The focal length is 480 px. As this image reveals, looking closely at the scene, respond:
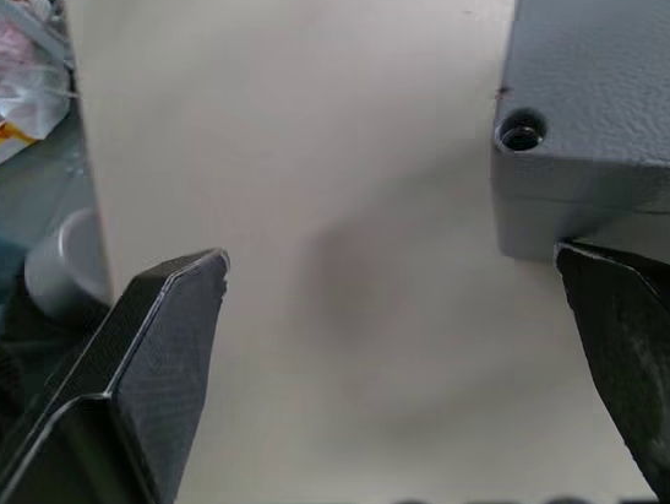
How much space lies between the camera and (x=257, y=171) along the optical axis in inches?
6.11

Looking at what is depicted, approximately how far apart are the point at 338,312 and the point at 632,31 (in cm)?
8.8

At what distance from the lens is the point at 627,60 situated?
7.4 cm

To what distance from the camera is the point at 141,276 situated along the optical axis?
81 millimetres

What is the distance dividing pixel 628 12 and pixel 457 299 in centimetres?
6.9

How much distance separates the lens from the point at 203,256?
9.4cm

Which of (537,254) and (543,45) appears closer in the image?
(543,45)

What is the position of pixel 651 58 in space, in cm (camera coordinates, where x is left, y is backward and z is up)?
(-5.1, -7.3, 3.1)

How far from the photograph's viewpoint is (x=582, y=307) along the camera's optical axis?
0.089m

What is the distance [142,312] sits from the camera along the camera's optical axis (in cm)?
7.1

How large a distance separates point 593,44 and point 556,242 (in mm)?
39

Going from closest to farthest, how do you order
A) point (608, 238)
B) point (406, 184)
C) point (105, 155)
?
point (608, 238)
point (406, 184)
point (105, 155)

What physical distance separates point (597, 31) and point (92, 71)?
0.683ft

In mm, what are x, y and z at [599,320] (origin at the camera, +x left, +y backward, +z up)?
(-47, -83, -12)

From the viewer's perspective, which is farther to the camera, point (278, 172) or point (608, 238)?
point (278, 172)

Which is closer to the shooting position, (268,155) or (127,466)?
(127,466)

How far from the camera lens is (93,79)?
8.28 inches

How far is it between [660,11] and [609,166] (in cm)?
3.1

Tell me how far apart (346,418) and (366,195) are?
6.0 cm

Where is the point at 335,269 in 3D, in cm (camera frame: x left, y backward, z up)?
(0.0, -13.1, -0.5)

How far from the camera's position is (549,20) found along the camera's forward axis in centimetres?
8.0

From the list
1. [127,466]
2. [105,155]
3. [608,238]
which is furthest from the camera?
[105,155]

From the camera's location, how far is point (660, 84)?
71 mm
